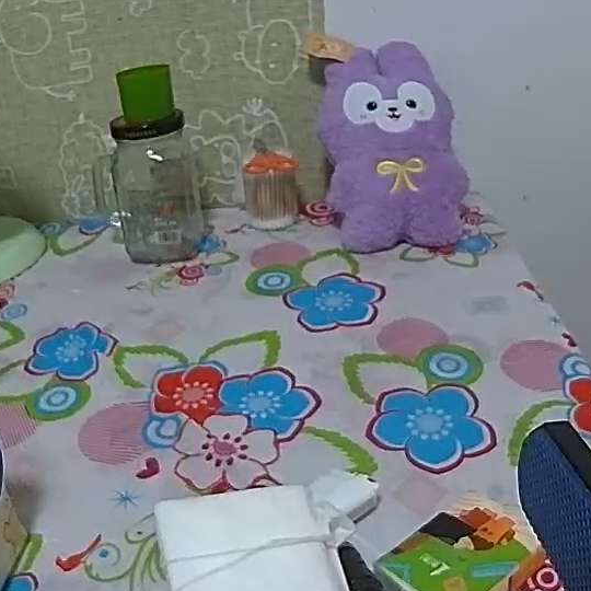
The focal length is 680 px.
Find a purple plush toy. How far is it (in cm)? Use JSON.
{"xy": [401, 184], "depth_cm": 62.0}
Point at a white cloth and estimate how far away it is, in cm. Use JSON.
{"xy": [254, 574], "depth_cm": 23.4}
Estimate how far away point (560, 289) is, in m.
0.822
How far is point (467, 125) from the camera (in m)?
0.743
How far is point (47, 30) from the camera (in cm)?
71.4
